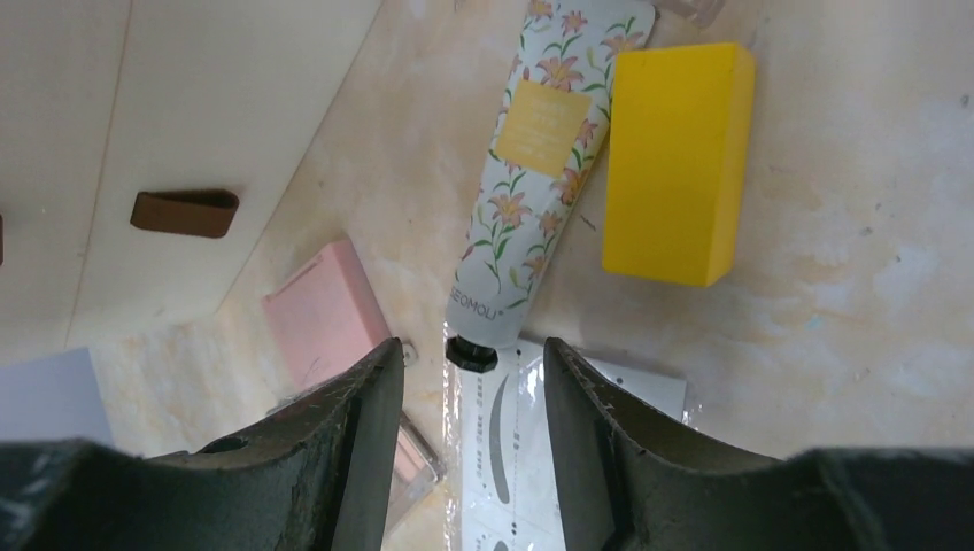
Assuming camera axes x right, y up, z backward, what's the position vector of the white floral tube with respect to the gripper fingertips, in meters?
(0.022, 0.065, 0.011)
